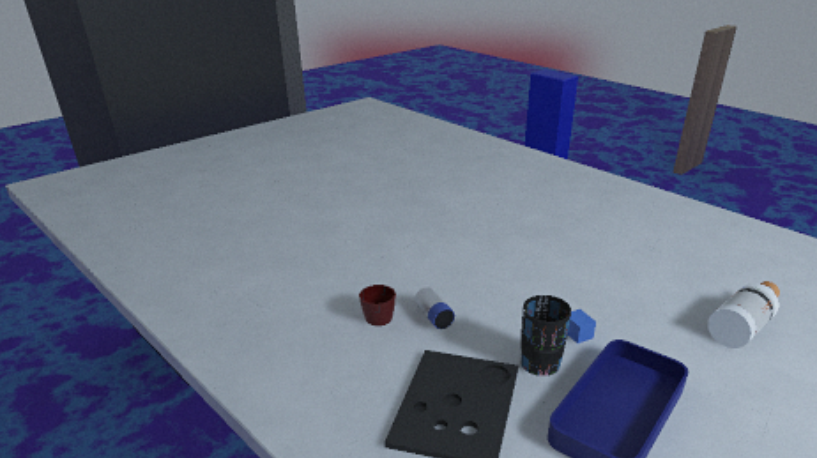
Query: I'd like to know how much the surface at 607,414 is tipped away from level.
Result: 0°
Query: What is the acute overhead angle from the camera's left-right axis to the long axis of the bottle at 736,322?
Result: 41°
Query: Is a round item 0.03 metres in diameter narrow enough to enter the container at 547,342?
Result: Yes
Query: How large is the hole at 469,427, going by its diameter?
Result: 0.02 metres
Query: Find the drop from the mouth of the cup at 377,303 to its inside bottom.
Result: 0.04 metres
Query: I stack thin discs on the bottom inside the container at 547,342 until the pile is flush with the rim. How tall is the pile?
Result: 0.08 metres
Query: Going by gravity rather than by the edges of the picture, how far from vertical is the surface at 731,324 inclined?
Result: 0°
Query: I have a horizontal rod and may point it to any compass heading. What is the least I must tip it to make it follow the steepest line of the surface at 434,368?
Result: 0°
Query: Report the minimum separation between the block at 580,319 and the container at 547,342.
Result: 0.04 metres
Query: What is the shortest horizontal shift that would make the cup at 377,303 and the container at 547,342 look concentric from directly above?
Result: 0.23 metres
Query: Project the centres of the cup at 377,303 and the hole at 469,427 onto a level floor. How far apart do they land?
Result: 0.24 metres
